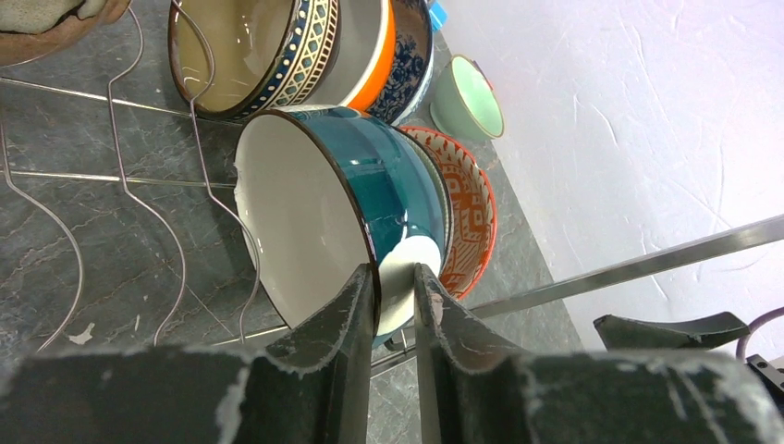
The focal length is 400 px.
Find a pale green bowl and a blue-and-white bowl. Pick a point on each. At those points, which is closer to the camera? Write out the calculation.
Pale green bowl: at (466, 115), depth ≈ 48.2 cm
Blue-and-white bowl: at (303, 173), depth ≈ 19.7 cm
Comparison: 19.7 < 48.2
Closer to the camera: blue-and-white bowl
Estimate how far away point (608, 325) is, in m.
0.304
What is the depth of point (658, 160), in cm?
57.7
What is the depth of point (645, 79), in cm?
56.7
